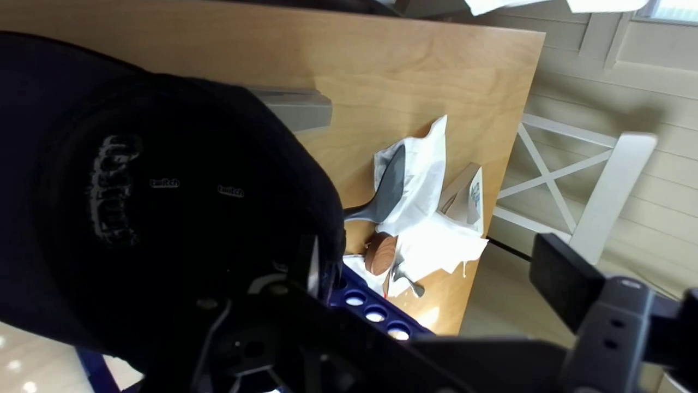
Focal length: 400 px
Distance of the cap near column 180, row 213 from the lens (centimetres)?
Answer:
32.1 cm
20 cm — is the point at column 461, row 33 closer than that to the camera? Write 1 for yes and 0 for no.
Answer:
0
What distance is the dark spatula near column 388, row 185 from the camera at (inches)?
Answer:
21.5 in
